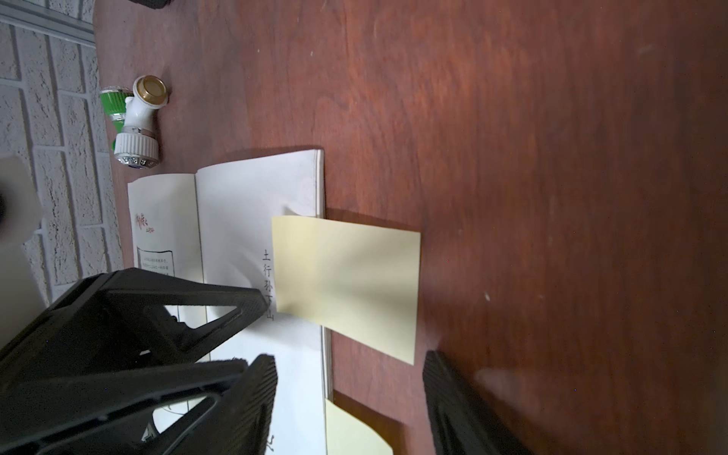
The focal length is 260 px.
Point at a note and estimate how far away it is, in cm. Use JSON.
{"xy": [345, 267], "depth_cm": 12.0}
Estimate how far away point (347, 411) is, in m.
0.129
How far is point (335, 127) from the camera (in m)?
0.117
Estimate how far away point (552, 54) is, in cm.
6.6
